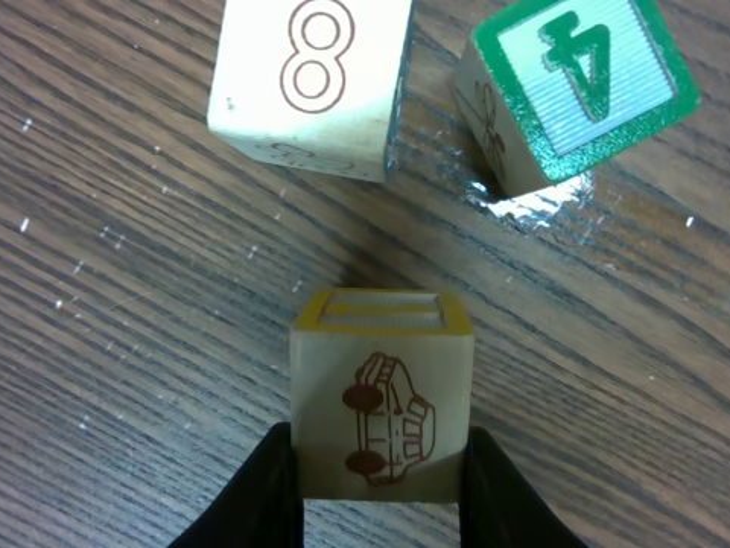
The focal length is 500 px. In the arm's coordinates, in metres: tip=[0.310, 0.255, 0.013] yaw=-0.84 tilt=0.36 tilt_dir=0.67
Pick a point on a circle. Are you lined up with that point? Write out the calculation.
Circle: pixel (320, 25)
Where the gripper would land: (394, 453)
Offset right in the picture ~ -0.012 m
Offset up in the picture ~ 0.077 m
Picture right, in the arm's axes = (cos(yaw), sin(yaw)) = (cos(-0.84), sin(-0.84)) = (0.667, -0.745)
Picture up, in the arm's axes = (-sin(yaw), cos(yaw)) = (0.745, 0.667)
Move = offset right * picture right + offset up * picture up = -0.012 * (0.667, -0.745) + 0.077 * (0.745, 0.667) = (0.049, 0.060) m
Target = tip + move = (0.310, 0.255) + (0.049, 0.060) = (0.359, 0.315) m
Length of the move = sqrt(0.049**2 + 0.060**2) = 0.077 m
Lined up (within 0.02 m)? 0.077 >= 0.02, so no
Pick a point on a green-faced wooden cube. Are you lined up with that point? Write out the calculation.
Green-faced wooden cube: pixel (574, 82)
Where the gripper would land: (394, 453)
Offset right in the picture ~ 0.030 m
Offset up in the picture ~ 0.067 m
Picture right, in the arm's axes = (cos(yaw), sin(yaw)) = (cos(-0.84), sin(-0.84)) = (0.667, -0.745)
Picture up, in the arm's axes = (-sin(yaw), cos(yaw)) = (0.745, 0.667)
Move = offset right * picture right + offset up * picture up = 0.030 * (0.667, -0.745) + 0.067 * (0.745, 0.667) = (0.070, 0.022) m
Target = tip + move = (0.310, 0.255) + (0.070, 0.022) = (0.380, 0.277) m
Length of the move = sqrt(0.070**2 + 0.022**2) = 0.073 m
Lined up (within 0.02 m)? 0.073 >= 0.02, so no
